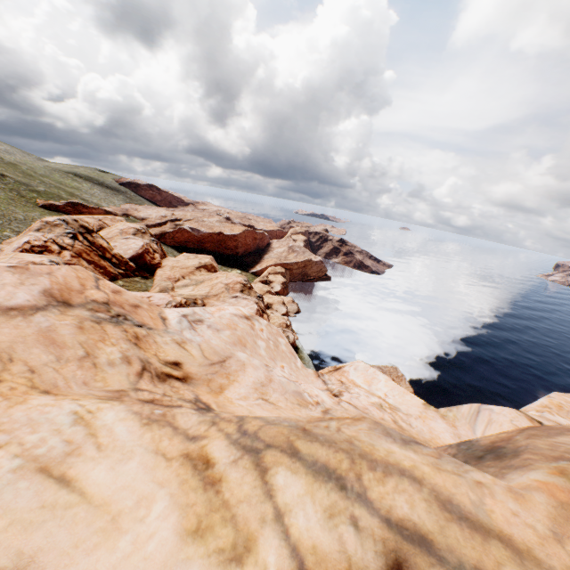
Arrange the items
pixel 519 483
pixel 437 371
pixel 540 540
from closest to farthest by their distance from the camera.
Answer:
pixel 540 540 → pixel 519 483 → pixel 437 371

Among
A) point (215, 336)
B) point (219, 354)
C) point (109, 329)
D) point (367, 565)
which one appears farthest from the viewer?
point (215, 336)

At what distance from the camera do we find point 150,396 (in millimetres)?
6730

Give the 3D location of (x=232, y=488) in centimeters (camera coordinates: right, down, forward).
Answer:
(-81, 316, 443)

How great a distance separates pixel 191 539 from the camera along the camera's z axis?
147 inches

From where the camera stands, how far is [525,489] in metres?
4.33

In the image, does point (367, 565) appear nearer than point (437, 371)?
Yes

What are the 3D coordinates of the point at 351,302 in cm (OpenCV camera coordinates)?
(1813, 475, 7788)

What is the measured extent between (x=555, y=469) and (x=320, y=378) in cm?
1124

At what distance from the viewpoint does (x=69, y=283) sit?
9086 mm

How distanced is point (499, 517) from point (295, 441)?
10.1 ft

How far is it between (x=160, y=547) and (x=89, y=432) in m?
2.47

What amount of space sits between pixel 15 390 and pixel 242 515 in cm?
503

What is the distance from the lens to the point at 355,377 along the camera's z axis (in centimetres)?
1573

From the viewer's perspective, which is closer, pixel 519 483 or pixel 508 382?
pixel 519 483

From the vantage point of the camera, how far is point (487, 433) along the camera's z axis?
10.8m

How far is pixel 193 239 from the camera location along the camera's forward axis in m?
76.1

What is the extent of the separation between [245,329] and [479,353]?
6707 cm

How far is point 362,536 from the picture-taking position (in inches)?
146

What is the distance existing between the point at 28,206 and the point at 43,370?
229 ft

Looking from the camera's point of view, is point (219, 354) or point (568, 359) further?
point (568, 359)

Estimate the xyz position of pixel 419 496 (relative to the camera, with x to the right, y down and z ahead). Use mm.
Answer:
(1977, 3120, 4203)

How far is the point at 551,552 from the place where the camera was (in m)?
3.50
